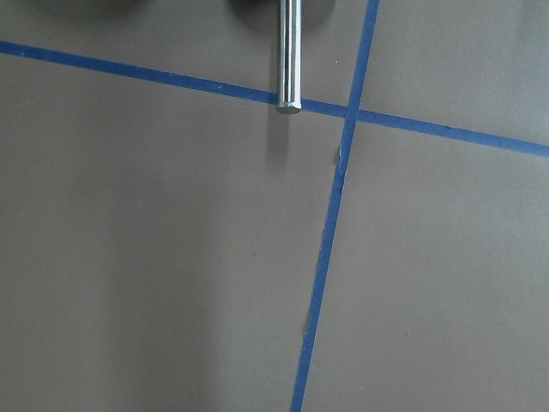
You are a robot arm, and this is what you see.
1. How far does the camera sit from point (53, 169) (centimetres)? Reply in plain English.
The camera sees point (53, 169) at a depth of 34.2 cm.
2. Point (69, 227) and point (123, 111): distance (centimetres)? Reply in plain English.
The distance of point (69, 227) from point (123, 111) is about 11.1 cm.
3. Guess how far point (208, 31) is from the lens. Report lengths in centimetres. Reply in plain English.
From the lens, point (208, 31) is about 34.2 cm away.
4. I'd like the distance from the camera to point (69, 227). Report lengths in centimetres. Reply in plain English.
The distance between the lens and point (69, 227) is 34.5 cm.
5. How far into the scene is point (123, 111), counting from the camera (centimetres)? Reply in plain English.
The camera is separated from point (123, 111) by 34.2 cm.
